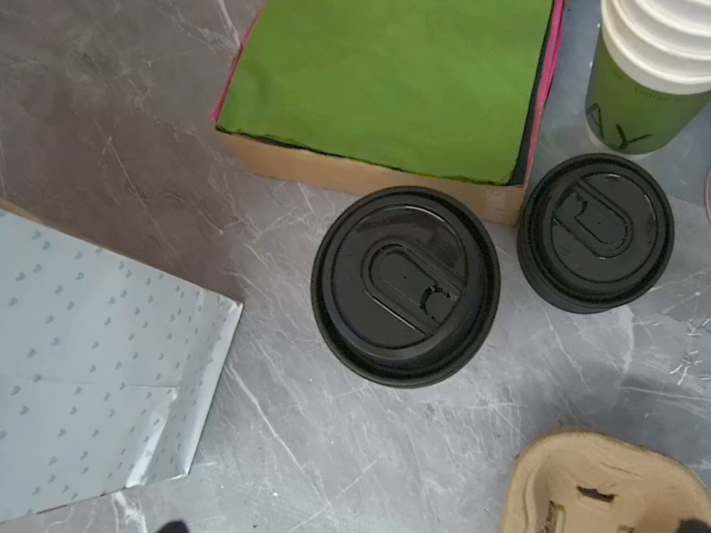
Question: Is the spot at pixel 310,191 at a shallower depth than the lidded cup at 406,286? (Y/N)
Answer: N

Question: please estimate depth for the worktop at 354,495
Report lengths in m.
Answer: ~0.316 metres

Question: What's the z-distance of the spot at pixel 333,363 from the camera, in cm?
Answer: ~34.1 centimetres

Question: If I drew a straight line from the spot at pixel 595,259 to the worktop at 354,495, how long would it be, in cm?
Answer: ~20.5 centimetres

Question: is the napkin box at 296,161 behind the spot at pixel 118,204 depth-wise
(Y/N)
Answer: N

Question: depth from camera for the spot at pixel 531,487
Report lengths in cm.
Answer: ~23.9 centimetres

